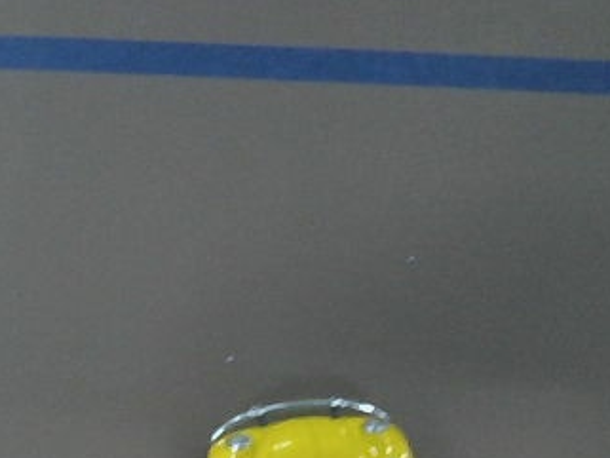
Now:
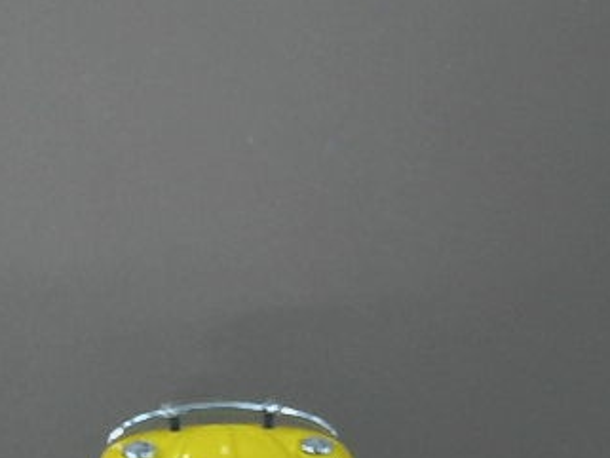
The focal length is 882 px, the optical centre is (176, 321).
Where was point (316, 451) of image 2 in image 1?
moved
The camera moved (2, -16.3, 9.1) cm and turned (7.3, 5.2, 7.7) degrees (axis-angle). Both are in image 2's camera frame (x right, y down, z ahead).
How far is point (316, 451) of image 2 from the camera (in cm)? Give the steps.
In image 1: it moved, so can't triangulate
Depth by eye ~ 14.7 cm
